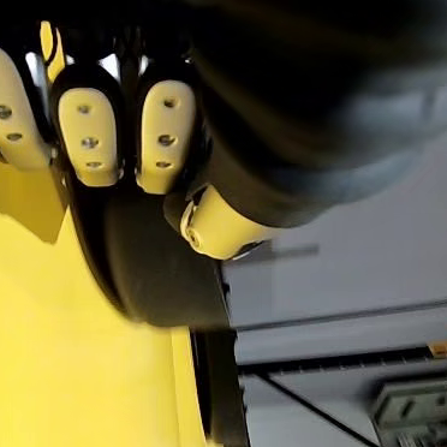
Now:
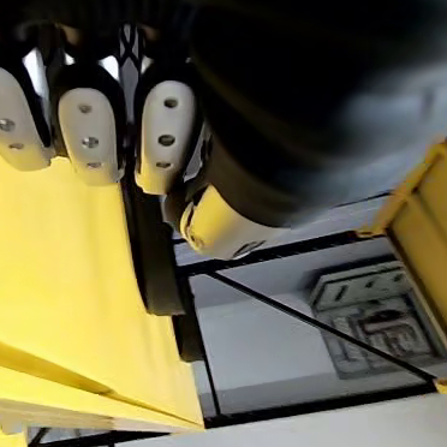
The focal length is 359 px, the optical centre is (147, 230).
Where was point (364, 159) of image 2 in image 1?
on the gripper
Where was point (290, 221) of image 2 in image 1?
on the gripper
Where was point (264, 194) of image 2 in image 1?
on the gripper
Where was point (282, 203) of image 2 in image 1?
on the gripper
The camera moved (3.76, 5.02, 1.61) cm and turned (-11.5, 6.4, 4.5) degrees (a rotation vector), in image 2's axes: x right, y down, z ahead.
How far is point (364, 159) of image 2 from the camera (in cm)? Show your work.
In image 1: it moves with the camera, so can't triangulate
Estimated depth ~ 5.9 cm
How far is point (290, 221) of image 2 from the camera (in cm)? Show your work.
In image 1: it moves with the camera, so can't triangulate
Estimated depth ~ 7.8 cm
